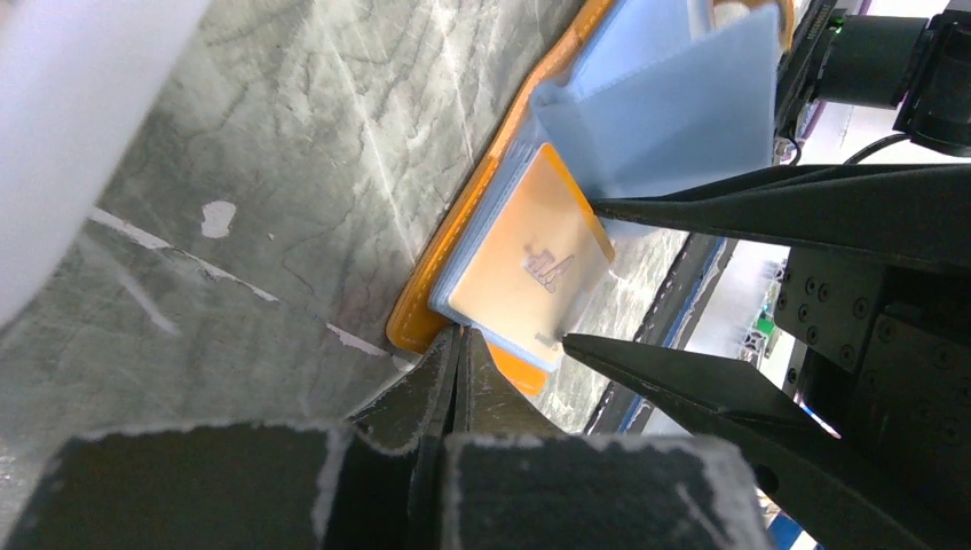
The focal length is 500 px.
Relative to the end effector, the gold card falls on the right.
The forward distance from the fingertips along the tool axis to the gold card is 28 mm.
